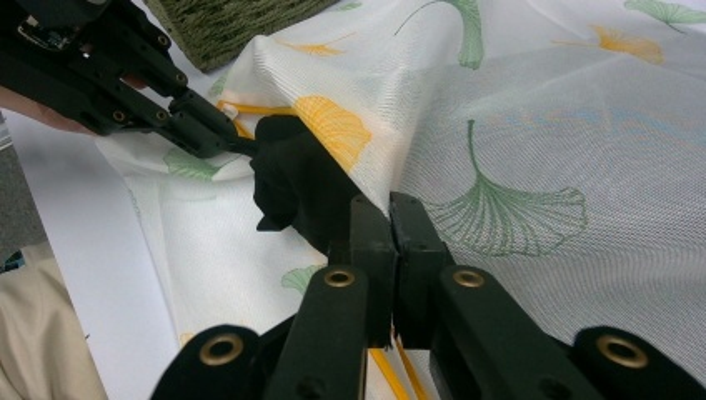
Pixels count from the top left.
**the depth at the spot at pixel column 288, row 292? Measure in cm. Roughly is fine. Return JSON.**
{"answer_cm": 21}

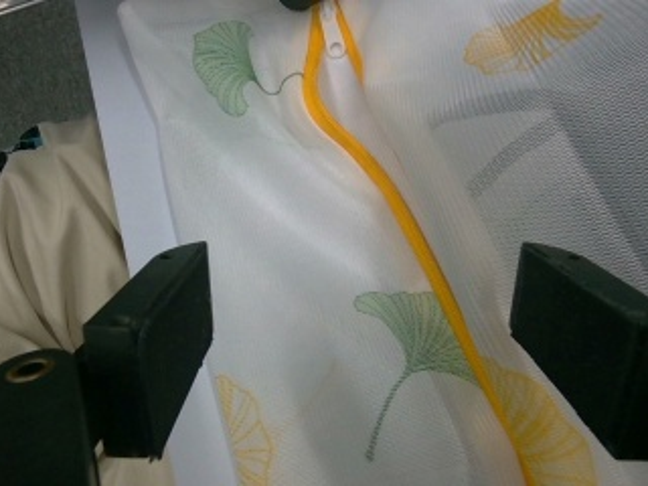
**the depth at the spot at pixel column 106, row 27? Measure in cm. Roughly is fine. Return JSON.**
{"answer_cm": 21}

